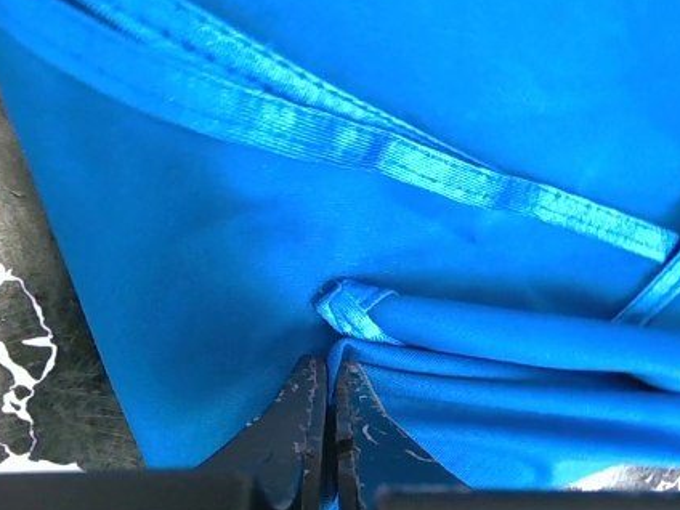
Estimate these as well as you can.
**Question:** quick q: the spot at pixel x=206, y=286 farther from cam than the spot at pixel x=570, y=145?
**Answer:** no

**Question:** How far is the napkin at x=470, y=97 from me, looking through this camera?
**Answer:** 14.6 cm

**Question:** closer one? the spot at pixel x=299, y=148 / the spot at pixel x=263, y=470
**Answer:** the spot at pixel x=263, y=470

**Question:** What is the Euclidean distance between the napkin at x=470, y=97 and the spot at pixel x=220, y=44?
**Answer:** 5.8 cm

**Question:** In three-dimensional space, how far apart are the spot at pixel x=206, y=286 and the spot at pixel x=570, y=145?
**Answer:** 9.7 cm

